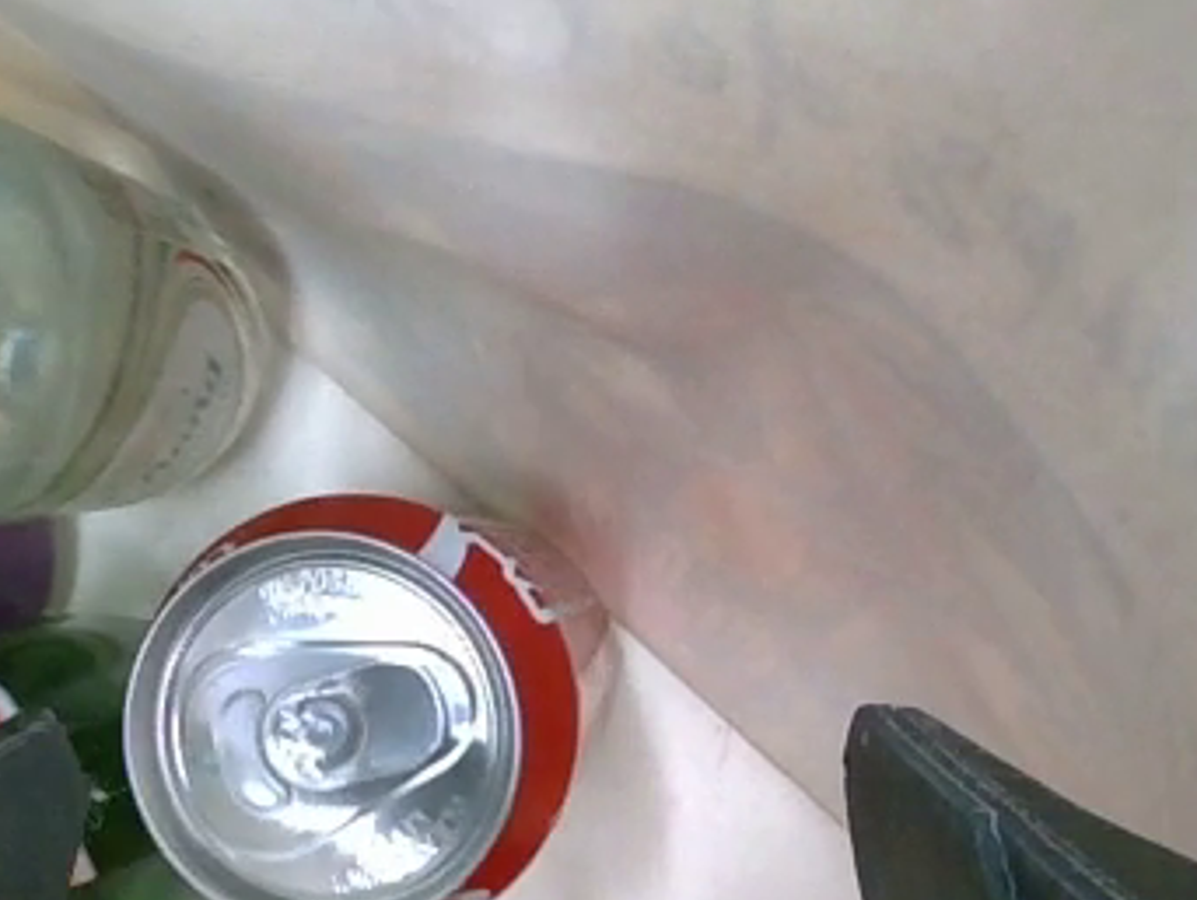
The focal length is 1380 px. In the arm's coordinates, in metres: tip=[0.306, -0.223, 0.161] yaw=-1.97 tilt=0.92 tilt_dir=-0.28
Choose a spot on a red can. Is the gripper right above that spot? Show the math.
Red can: at (369, 677)
Where the gripper would land: (502, 724)
Gap right in the image ≈ -0.017 m
Gap up in the image ≈ 0.006 m
Image right, in the arm's axes = (cos(yaw), sin(yaw)) = (cos(-1.97), sin(-1.97)) = (-0.389, -0.921)
Image up, in the arm's axes = (-sin(yaw), cos(yaw)) = (0.921, -0.389)
Move = gap right × image right + gap up × image up = -0.017 × (-0.389, -0.921) + 0.006 × (0.921, -0.389) = (0.012, 0.013) m
New position = tip + move = (0.306, -0.223) + (0.012, 0.013) = (0.318, -0.210) m
Distance to move = √(0.012² + 0.013²) = 0.018 m
Lined up (within 0.02 m)? 0.018 < 0.02, so yes
